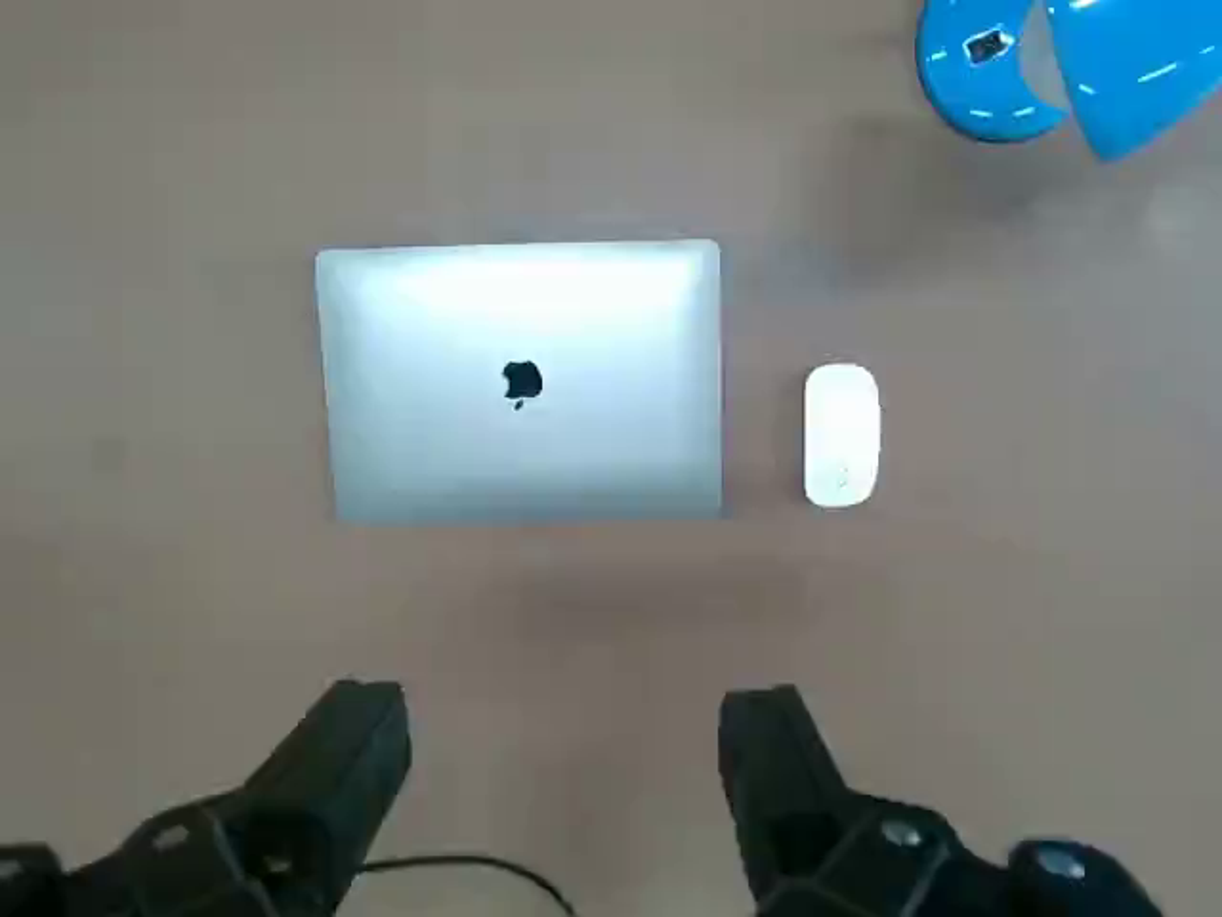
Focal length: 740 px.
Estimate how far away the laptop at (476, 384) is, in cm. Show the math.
Physical span: about 30.4 cm
Opposite edges: (328, 388), (721, 379)
Span in the image = sqrt((721 - 328)^2 + (388 - 379)^2) = 393 px
Depth = focal length * physical span / span in the image = 740 * 30.4 / 393 = 57.2 cm
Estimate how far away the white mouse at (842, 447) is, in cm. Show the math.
Physical span: about 11.3 cm
Opposite edges: (842, 363), (842, 507)
Span in the image = 507 - 363 = 144 px
Depth = focal length * physical span / span in the image = 740 * 11.3 / 144 = 58.1 cm
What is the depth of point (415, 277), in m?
0.557
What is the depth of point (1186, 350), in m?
0.583
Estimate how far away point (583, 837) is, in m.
0.642
